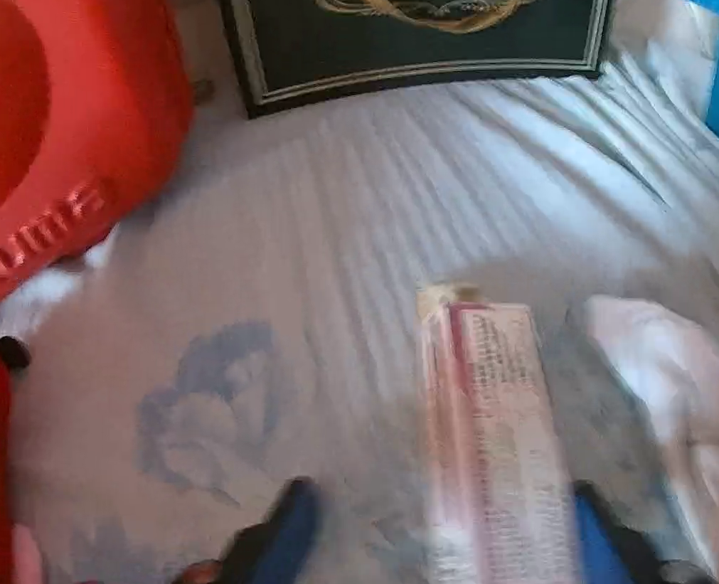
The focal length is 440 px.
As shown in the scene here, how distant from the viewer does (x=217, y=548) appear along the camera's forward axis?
10.3 centimetres

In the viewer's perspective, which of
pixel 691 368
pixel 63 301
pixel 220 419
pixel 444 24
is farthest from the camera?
pixel 444 24

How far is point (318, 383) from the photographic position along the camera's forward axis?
133 millimetres

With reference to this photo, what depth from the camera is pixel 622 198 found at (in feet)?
0.560

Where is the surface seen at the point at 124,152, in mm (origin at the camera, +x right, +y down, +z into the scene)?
(-108, -67, 172)

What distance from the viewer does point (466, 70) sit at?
0.265 metres

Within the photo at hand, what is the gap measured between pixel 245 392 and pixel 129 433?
47 millimetres

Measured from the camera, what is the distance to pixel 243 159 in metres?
0.236

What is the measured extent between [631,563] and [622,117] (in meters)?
0.253

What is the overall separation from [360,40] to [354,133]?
0.069 metres

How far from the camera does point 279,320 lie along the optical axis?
0.500 feet

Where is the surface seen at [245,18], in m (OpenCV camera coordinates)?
(-0.074, -0.166, 0.221)

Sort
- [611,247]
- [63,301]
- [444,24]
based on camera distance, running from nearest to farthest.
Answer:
[611,247] → [63,301] → [444,24]

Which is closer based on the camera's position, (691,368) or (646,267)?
(691,368)

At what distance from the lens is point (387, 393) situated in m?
0.127

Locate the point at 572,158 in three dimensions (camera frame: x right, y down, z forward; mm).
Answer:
(103, -71, 196)

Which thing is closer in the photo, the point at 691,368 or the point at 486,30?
the point at 691,368

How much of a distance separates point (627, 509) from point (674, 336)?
57 mm

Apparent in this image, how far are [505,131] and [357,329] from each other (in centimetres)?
14.8

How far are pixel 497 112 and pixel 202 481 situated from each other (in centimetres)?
23.7

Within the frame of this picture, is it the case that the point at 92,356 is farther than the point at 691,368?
Yes

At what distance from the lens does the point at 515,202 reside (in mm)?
177

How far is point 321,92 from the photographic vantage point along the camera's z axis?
26.7cm
